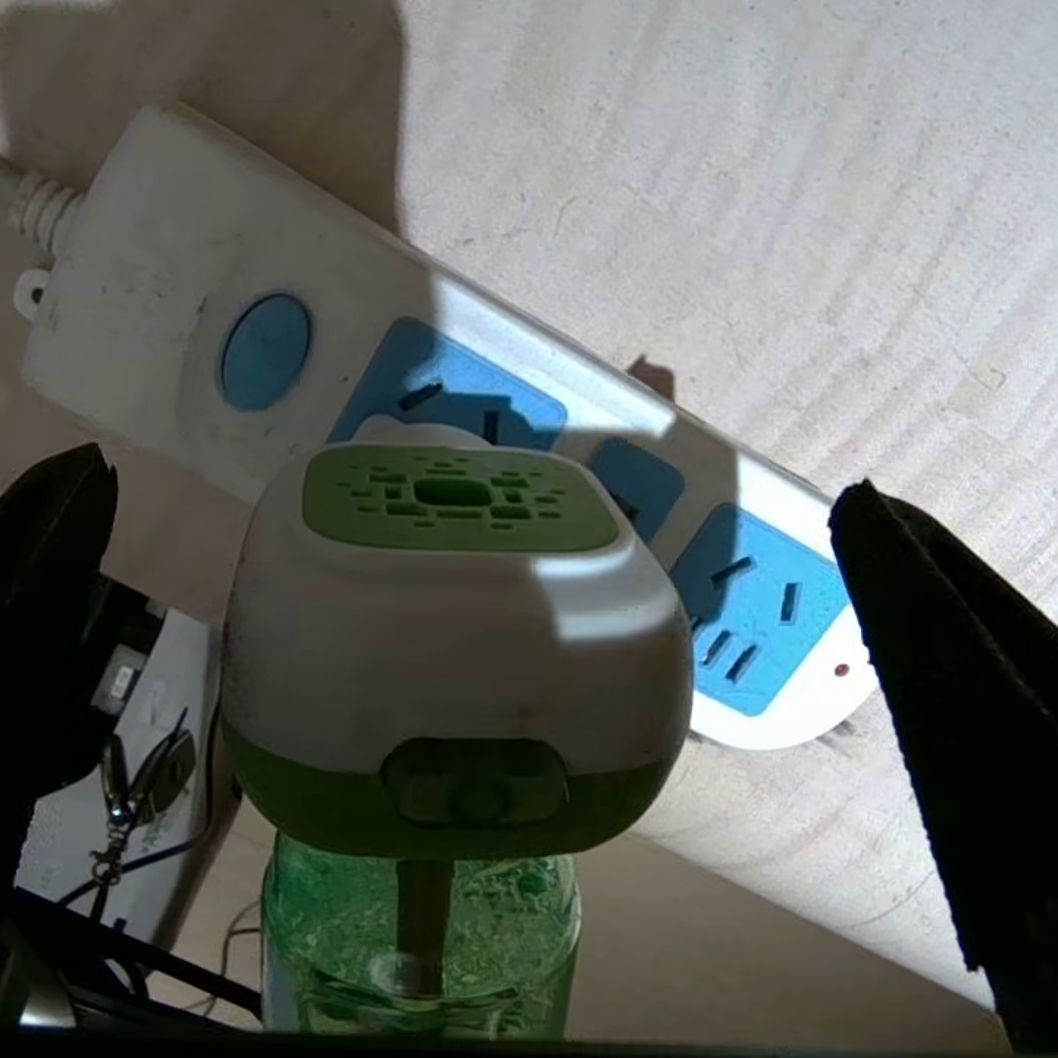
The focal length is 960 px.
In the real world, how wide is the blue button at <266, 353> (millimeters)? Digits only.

13

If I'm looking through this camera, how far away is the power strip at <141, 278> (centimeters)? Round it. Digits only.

16

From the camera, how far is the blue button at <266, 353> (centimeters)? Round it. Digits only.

16

